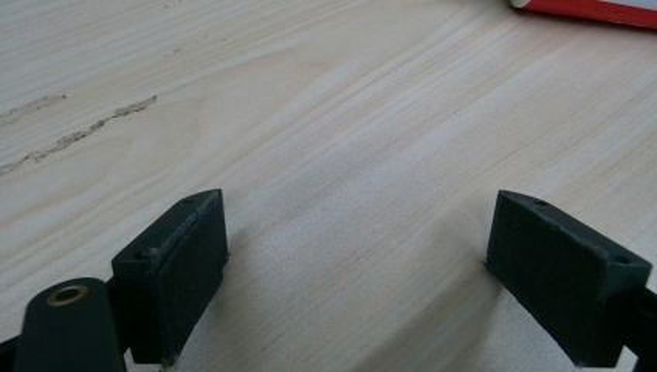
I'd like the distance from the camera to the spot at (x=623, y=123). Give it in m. 0.129
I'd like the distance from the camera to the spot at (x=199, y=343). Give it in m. 0.094
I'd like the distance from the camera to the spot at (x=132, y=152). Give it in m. 0.123
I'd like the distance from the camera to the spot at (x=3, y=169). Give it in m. 0.120
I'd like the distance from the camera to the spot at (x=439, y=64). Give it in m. 0.144
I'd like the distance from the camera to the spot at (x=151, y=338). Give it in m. 0.062
